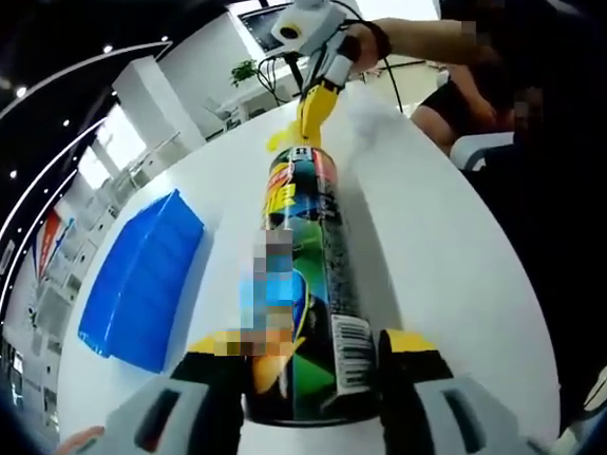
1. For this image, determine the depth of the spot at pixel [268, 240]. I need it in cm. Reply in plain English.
It's about 12.2 cm away.
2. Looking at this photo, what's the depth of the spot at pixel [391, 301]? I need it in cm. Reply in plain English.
13.7 cm.
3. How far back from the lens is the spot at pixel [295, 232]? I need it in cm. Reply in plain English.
It's about 11.9 cm away.
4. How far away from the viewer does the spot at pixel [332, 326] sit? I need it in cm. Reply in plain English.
The camera is 8.3 cm from the spot at pixel [332, 326].
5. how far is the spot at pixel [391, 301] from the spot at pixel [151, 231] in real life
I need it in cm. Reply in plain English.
About 24.7 cm, straight-line.
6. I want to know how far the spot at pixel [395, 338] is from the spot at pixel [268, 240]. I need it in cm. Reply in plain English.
About 8.3 cm, straight-line.
